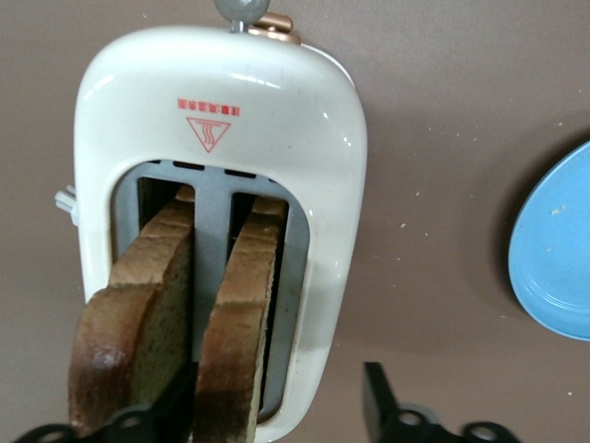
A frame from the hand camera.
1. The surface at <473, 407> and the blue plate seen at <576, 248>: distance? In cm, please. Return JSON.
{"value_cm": 20.5}
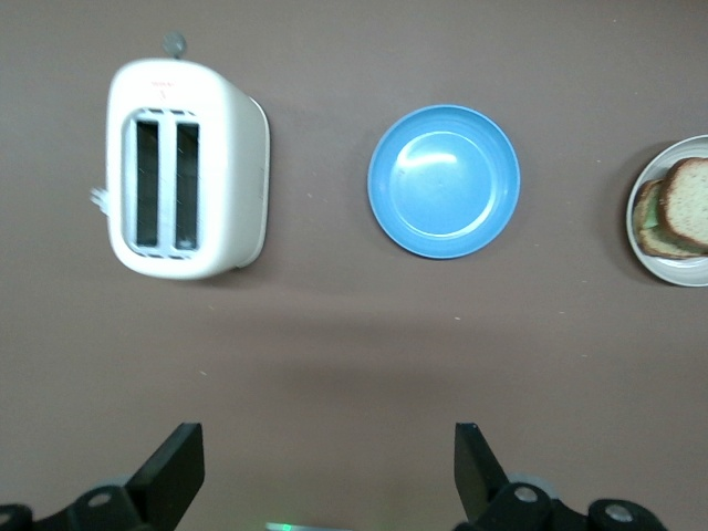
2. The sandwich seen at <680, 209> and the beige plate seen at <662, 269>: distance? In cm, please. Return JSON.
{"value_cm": 10.1}
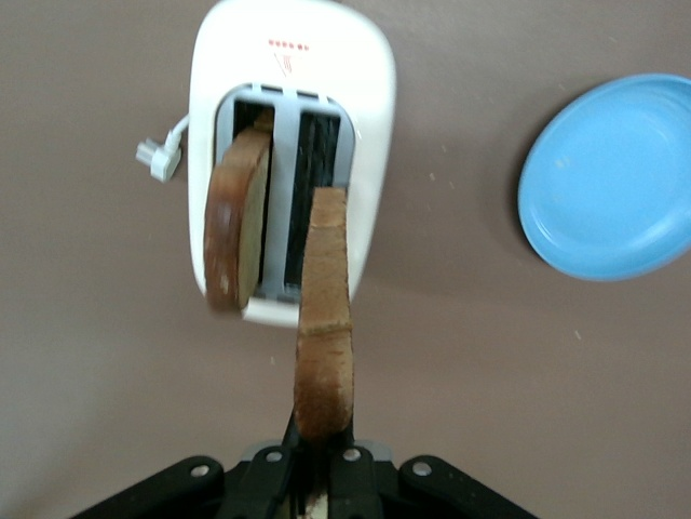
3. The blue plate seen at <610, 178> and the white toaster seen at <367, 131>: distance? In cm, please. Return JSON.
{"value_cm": 29.1}
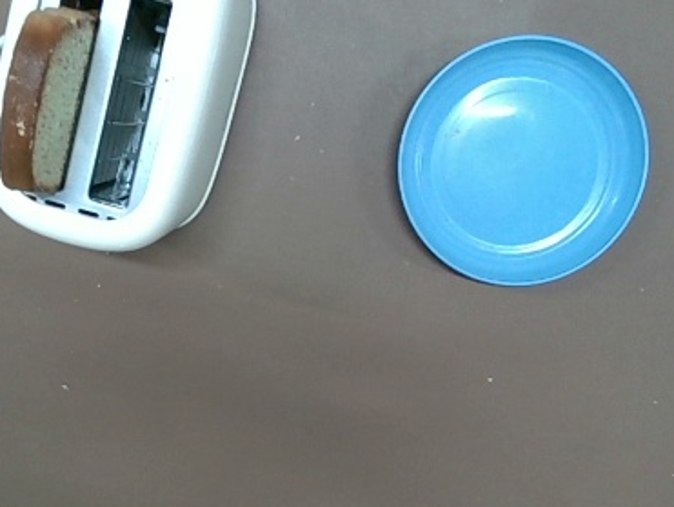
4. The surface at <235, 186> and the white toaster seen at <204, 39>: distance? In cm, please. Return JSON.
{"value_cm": 18.8}
